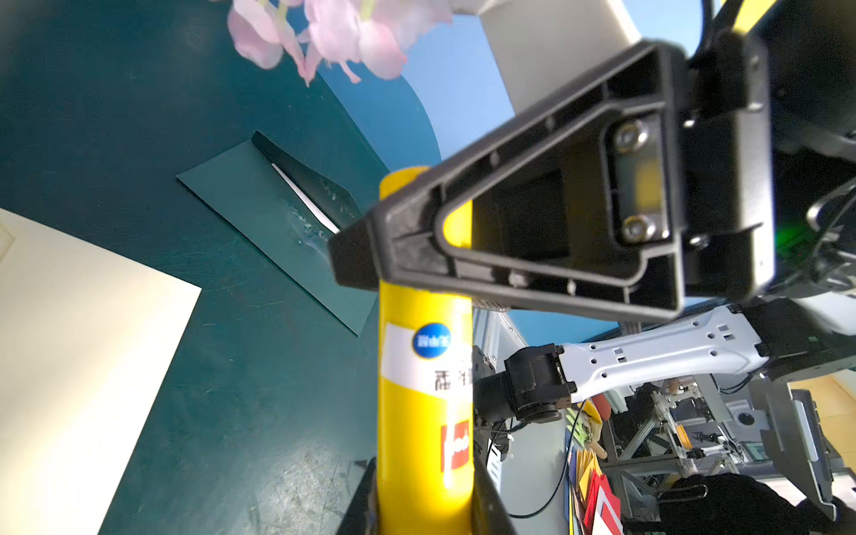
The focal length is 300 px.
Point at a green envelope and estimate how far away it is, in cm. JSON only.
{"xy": [236, 181], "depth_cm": 30.3}
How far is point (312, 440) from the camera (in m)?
0.26
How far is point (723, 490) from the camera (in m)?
1.55
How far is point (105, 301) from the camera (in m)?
0.19
